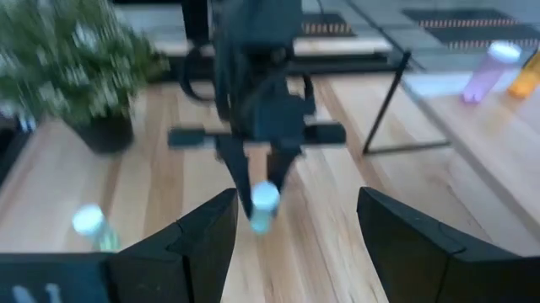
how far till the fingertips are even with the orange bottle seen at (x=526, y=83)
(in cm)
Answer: 23.2 cm
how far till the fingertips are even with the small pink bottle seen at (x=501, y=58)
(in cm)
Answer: 19.2 cm
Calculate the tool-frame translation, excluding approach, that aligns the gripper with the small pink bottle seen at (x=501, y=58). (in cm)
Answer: Right: 21.7 cm and up: 5.0 cm
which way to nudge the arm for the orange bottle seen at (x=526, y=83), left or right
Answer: Right
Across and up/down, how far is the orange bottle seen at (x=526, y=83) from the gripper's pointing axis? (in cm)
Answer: Right: 28.6 cm and up: 2.1 cm
